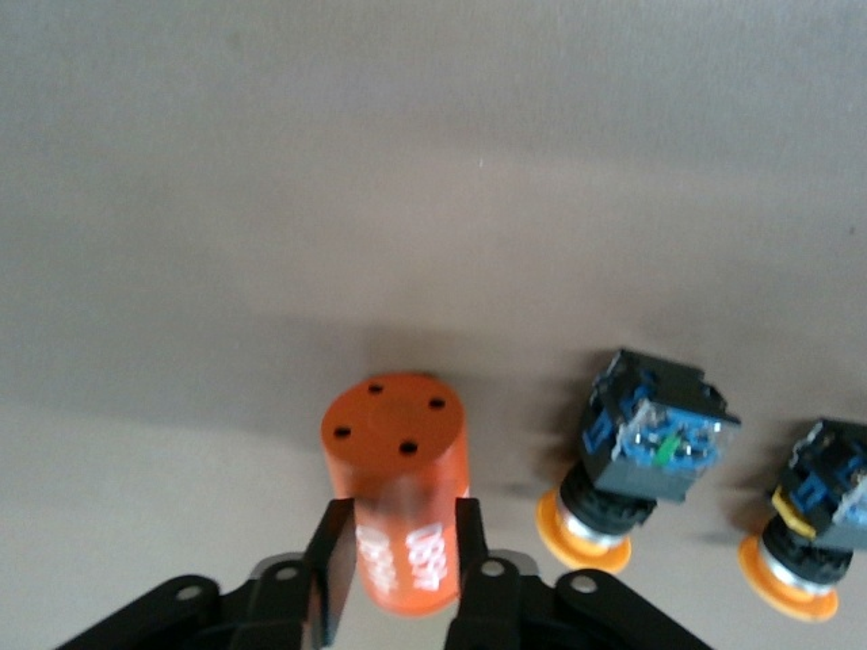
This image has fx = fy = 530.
How long does the orange cylinder located at (394, 435) measure from end to end? (Unit: m) Roughly is fine.
=> 0.08 meters
how wide the orange cylinder located at (394, 435) is? (Unit: m) Roughly is fine.
=> 0.04 meters
